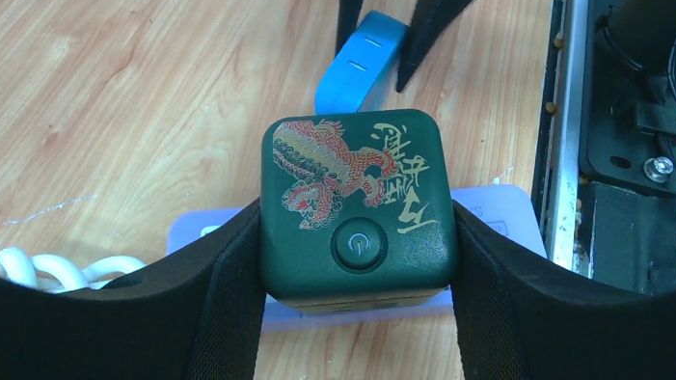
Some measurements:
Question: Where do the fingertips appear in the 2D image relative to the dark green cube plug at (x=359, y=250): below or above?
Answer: The fingertips appear above the dark green cube plug at (x=359, y=250) in the 2D image.

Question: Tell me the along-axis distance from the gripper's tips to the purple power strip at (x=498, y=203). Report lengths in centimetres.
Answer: Roughly 2.0 centimetres.

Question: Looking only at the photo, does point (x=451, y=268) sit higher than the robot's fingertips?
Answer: No.

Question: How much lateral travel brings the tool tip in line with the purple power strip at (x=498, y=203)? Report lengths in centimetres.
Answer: For the purple power strip at (x=498, y=203): 5.9 centimetres right.

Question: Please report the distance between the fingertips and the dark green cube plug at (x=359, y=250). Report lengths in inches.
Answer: The fingertips are 1.5 inches from the dark green cube plug at (x=359, y=250).

